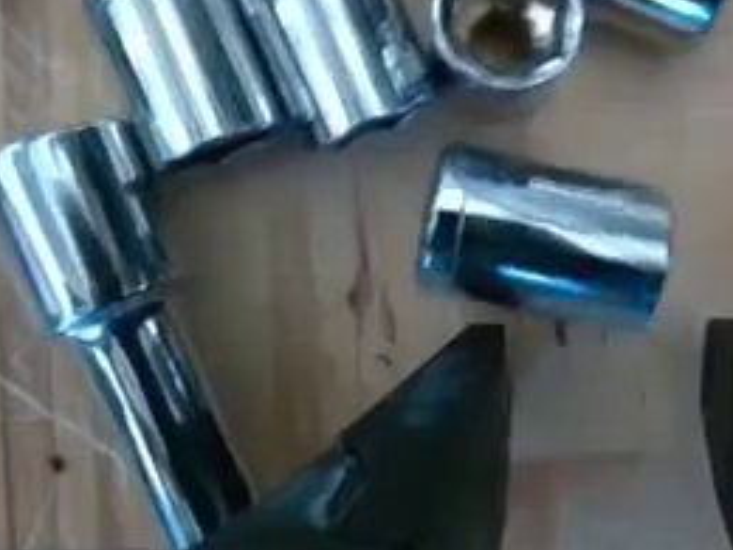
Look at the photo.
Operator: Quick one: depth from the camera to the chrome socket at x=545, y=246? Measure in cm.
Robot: It's 9.0 centimetres away.
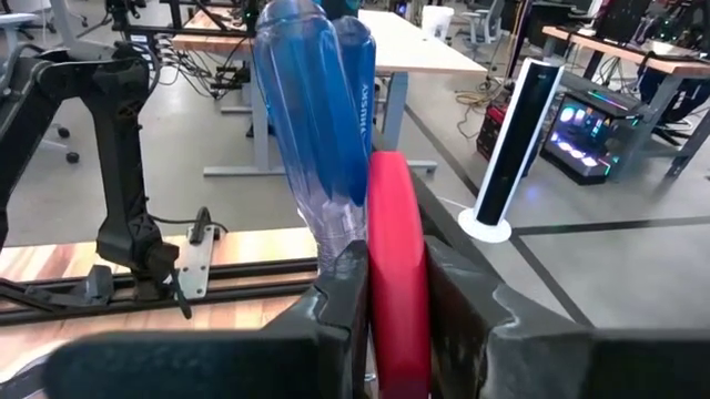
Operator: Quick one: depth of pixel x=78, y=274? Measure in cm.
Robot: It's 64.0 centimetres away.
